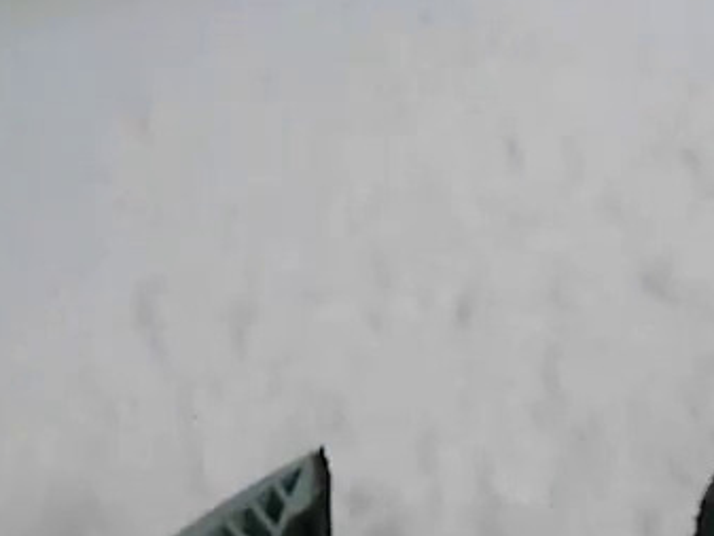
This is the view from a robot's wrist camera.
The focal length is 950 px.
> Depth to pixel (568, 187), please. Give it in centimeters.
25.2 centimeters
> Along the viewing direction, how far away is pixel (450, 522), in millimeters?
215 millimeters
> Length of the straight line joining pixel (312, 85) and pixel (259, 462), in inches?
4.5 inches
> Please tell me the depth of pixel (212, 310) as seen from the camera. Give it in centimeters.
25.1 centimeters
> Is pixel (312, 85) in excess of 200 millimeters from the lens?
Yes
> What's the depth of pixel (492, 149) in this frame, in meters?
0.261 meters
